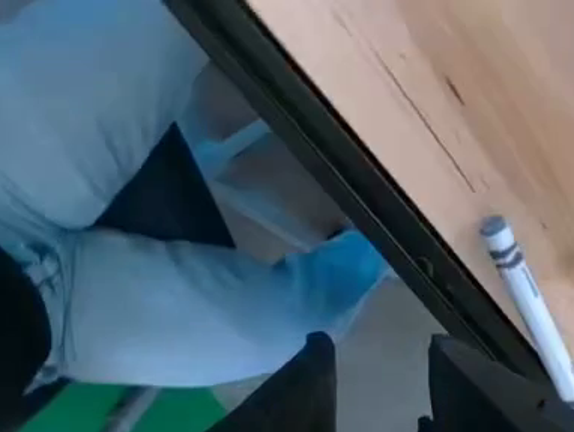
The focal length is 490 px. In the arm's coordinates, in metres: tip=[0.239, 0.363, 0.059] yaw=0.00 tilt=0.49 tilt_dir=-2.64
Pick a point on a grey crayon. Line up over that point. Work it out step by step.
Grey crayon: at (535, 310)
Going straight down, the gripper lands at: (458, 233)
Gap right in the image ≈ 0.029 m
Gap up in the image ≈ -0.021 m
Image right, in the arm's axes = (cos(yaw), sin(yaw)) = (cos(0.00), sin(0.00)) = (1.000, 0.000)
Image up, in the arm's axes = (-sin(yaw), cos(yaw)) = (0.000, 1.000)
Move = gap right × image right + gap up × image up = 0.029 × (1.000, 0.000) + (-0.021) × (0.000, 1.000) = (0.029, -0.021) m
New position = tip + move = (0.239, 0.363) + (0.029, -0.021) = (0.268, 0.342) m
Distance to move = √(0.029² + (-0.021)²) = 0.036 m
Lined up before moving (within 0.02 m)? 0.036 ≥ 0.02, so no
